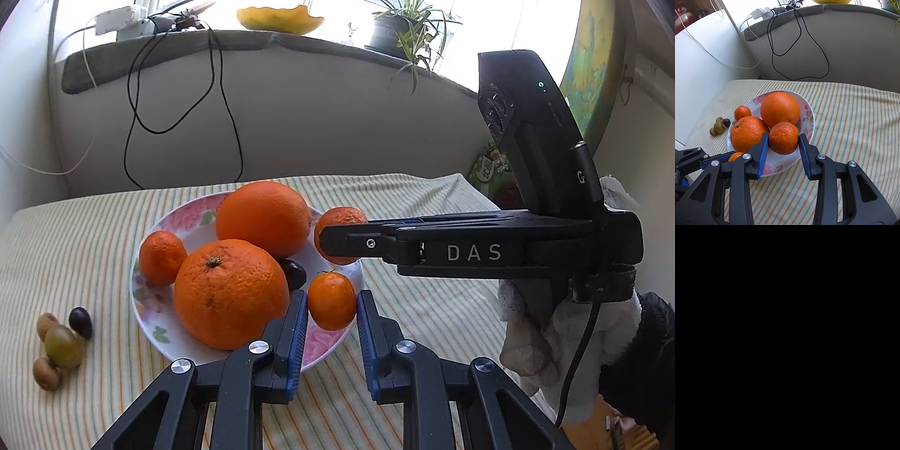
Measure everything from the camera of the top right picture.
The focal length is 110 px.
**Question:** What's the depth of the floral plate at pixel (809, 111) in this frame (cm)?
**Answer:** Approximately 17 centimetres.

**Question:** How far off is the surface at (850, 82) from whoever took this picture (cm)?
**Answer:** Close to 40 centimetres.

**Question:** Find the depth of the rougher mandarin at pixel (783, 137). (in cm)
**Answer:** 10 centimetres, roughly.

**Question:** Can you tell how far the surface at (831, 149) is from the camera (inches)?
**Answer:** Maybe 6 inches.

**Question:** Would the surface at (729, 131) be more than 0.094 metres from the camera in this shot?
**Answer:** Yes.

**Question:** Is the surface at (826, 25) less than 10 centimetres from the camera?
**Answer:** No.

